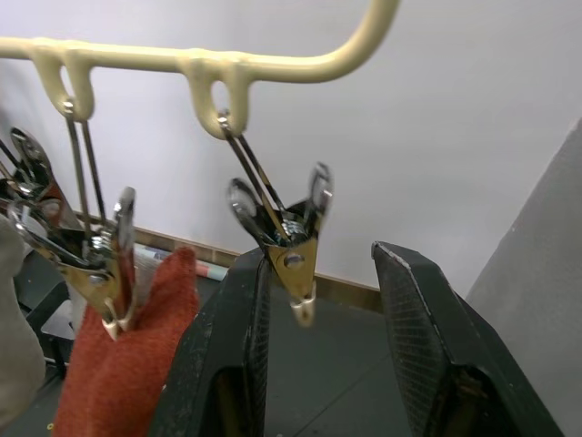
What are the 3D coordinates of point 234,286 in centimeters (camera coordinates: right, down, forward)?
(-1.2, 1.5, 7.8)

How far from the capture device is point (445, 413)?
0.065 metres

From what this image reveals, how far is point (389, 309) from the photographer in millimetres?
92

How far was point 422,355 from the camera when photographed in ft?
0.231

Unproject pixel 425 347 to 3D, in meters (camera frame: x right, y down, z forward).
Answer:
(0.027, 0.026, 0.069)

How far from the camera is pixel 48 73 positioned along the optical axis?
142 mm

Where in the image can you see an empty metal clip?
(293, 239)

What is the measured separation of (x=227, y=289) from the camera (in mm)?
78

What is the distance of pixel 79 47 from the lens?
0.444 ft

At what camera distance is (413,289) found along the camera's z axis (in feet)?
0.250

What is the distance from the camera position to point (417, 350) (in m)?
0.073
